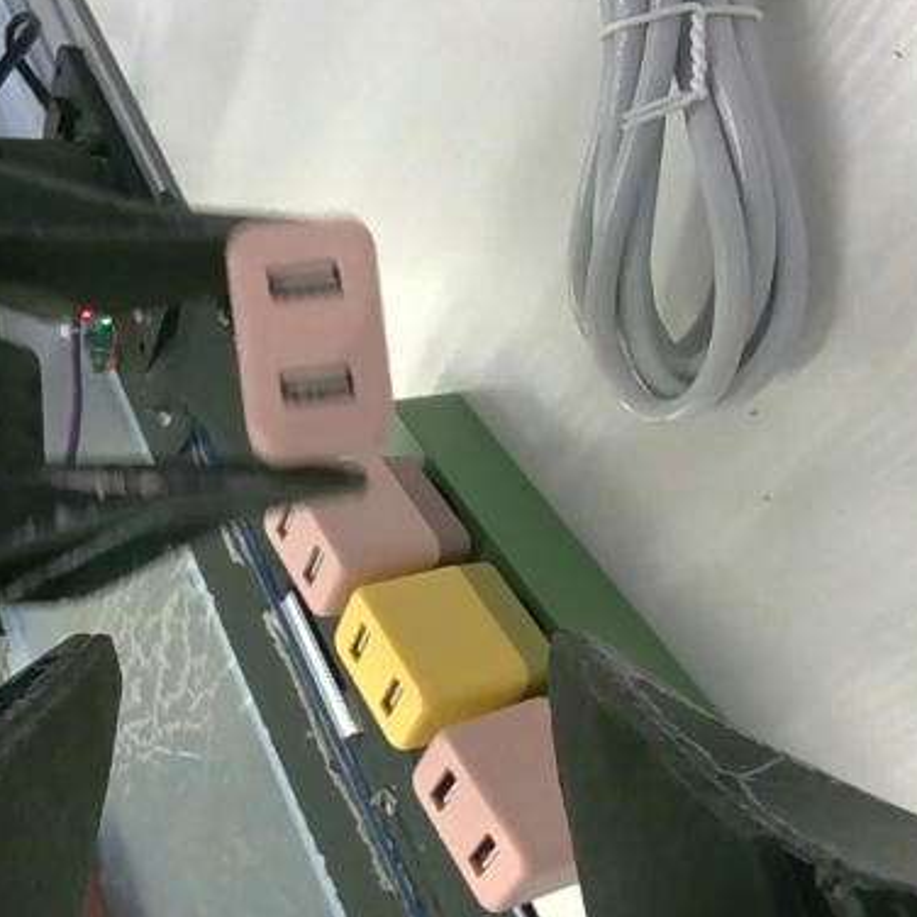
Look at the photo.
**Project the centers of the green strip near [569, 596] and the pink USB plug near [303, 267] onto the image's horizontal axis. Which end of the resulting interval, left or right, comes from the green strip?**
Right

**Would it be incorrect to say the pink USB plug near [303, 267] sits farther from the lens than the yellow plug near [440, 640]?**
Yes

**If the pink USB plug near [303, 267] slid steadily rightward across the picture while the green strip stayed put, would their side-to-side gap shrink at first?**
Yes

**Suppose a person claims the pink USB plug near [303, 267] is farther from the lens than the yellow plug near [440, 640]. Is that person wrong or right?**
Wrong

